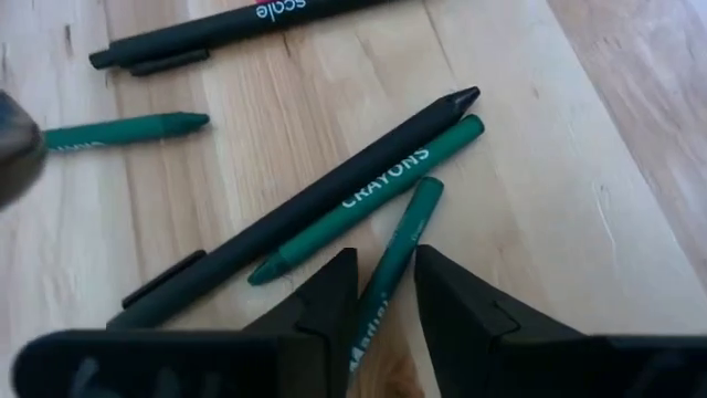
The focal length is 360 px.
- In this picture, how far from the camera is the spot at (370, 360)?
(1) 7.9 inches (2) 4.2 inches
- 2
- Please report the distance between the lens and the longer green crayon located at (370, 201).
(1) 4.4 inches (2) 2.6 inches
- 1
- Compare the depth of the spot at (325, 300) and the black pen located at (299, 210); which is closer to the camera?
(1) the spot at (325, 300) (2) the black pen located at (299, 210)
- 1
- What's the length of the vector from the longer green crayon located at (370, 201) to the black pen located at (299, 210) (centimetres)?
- 2.2 centimetres
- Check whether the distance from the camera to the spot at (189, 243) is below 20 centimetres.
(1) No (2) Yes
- 2
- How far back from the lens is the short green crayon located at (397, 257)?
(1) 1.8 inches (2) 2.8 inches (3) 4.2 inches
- 3
